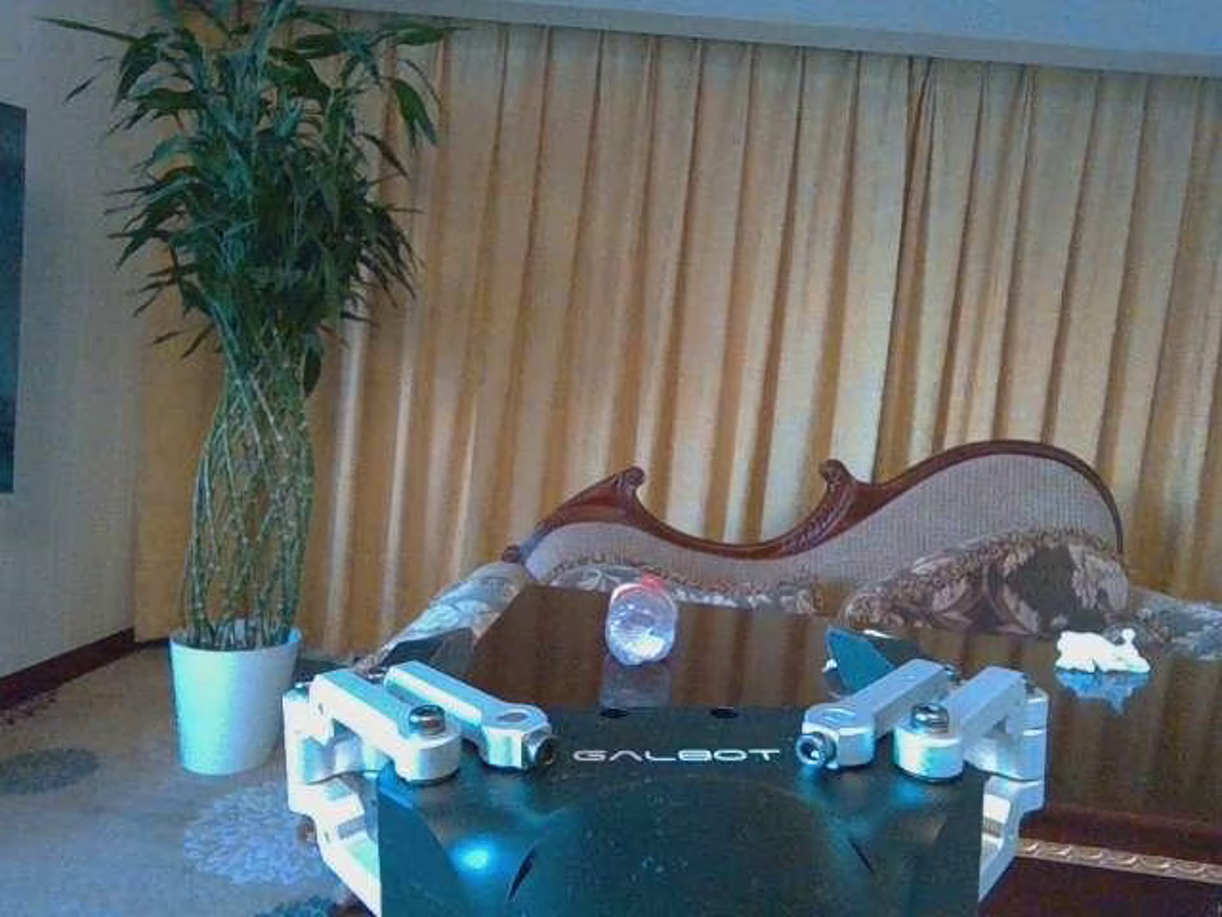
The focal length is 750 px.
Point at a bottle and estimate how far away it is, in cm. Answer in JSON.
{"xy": [642, 612], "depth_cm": 68.4}
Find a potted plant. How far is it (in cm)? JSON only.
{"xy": [256, 201], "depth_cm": 186.1}
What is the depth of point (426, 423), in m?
2.707
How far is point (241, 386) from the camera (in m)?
1.980
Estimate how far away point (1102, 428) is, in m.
2.613
